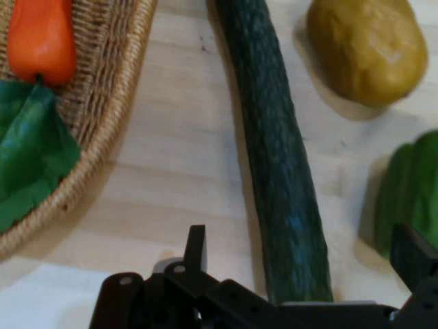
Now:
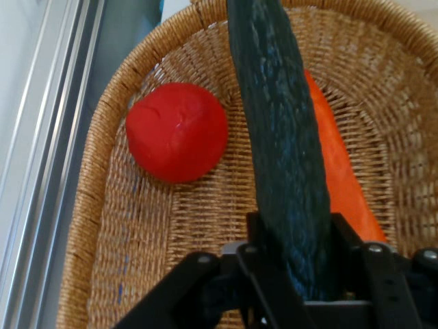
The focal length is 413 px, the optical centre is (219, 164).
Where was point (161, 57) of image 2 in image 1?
out of view
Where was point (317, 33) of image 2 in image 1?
out of view
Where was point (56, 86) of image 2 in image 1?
out of view
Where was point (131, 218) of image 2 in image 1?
out of view
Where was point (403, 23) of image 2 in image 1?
out of view
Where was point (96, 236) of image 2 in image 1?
out of view
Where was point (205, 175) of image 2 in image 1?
out of view
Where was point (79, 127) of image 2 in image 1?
out of view
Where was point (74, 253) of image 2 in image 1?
out of view
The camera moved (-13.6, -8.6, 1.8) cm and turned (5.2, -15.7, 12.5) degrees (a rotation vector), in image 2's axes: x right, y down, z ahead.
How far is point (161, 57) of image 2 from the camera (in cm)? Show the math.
In image 1: out of view, so can't triangulate
Depth by eye ~ 34.3 cm
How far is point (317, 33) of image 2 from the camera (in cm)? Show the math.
In image 1: out of view, so can't triangulate
Depth by eye ~ 32.4 cm
